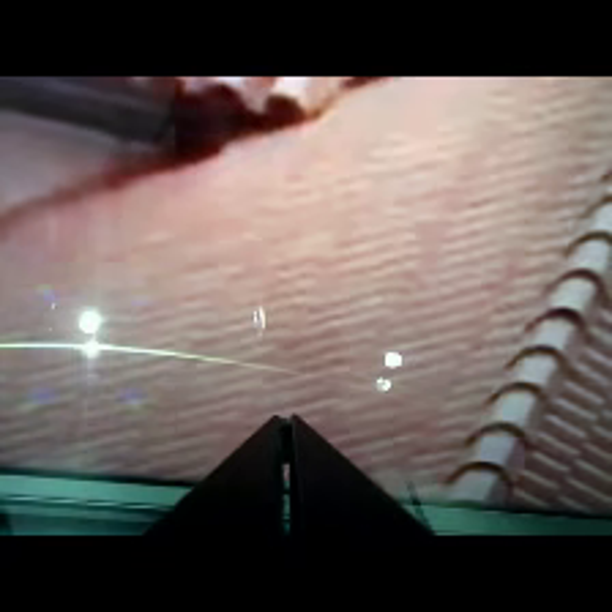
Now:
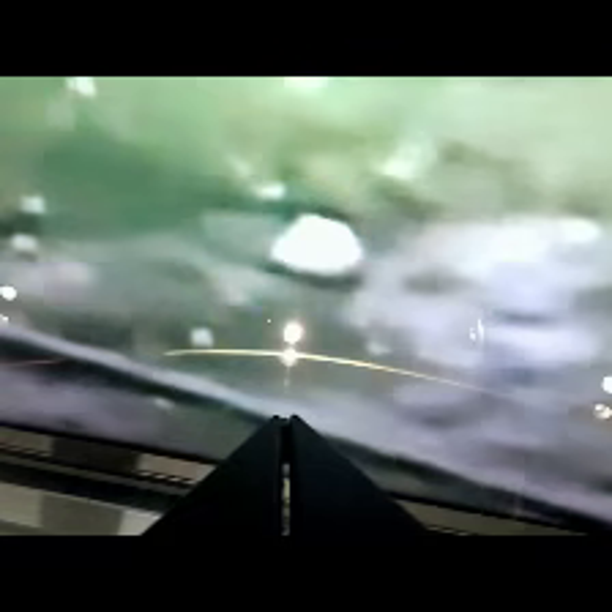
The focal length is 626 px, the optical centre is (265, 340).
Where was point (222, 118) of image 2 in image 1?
out of view
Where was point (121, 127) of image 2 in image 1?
out of view
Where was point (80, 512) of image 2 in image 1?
out of view
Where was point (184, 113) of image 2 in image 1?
out of view
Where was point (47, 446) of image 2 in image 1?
out of view
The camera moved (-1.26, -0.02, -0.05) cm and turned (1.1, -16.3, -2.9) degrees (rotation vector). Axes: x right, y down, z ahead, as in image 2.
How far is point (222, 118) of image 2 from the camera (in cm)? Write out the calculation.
In image 1: out of view, so can't triangulate
Estimated depth ≈ 21.5 cm
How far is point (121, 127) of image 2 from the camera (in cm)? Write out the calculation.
In image 1: out of view, so can't triangulate
Estimated depth ≈ 22.4 cm
